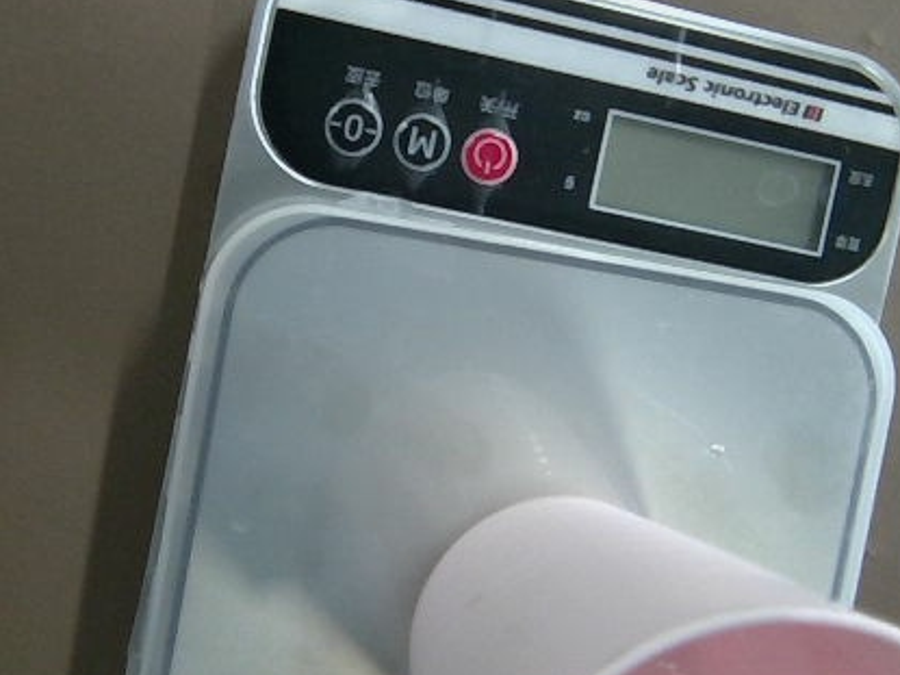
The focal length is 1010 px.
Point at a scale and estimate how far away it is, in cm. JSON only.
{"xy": [558, 239], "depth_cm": 21.3}
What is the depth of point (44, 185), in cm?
21.7
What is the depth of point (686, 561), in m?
0.171
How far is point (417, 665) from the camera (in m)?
0.181
